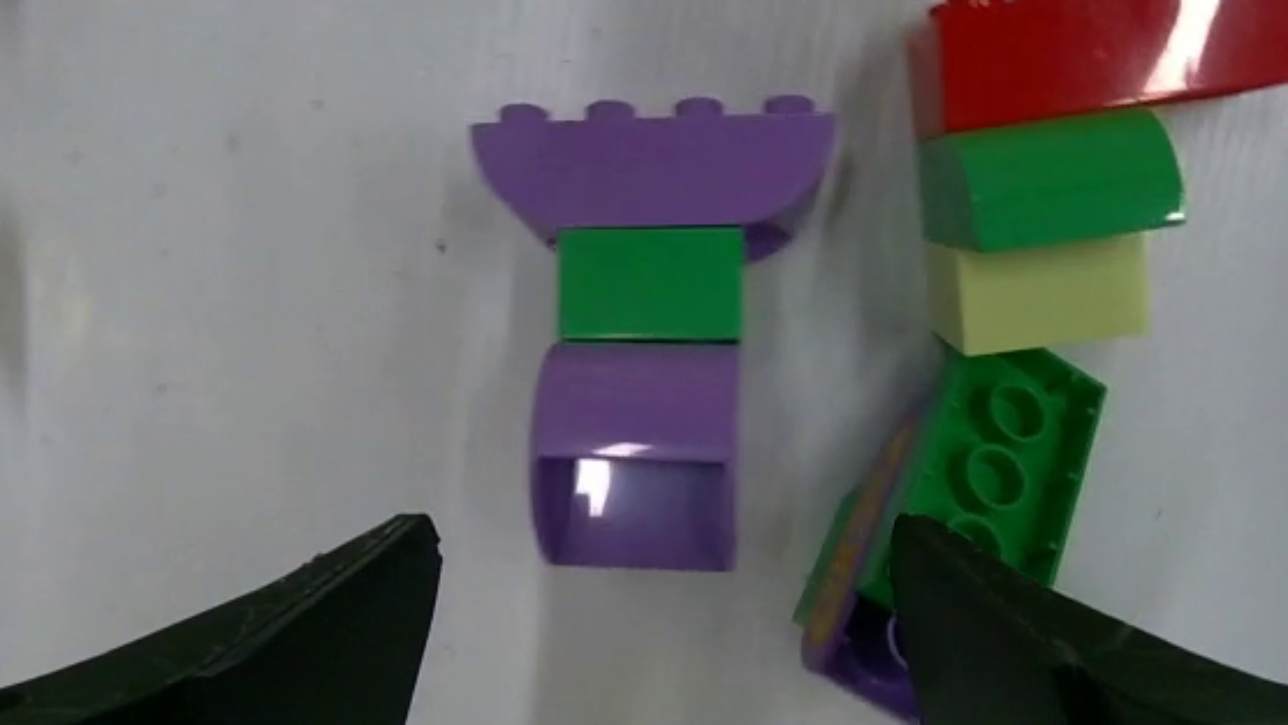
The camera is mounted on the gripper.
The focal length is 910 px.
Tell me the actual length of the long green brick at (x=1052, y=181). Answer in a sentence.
The longest measurement of the long green brick at (x=1052, y=181) is around 4.4 cm.

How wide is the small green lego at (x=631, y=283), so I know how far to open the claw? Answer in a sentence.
To grasp the small green lego at (x=631, y=283), the gripper must open about 1.9 cm.

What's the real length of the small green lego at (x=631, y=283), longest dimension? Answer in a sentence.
Based on the photo, the length of the small green lego at (x=631, y=283) is estimated at 3.1 cm.

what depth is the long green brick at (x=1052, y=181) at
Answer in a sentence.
In camera coordinates, the long green brick at (x=1052, y=181) has a depth of 14.3 cm.

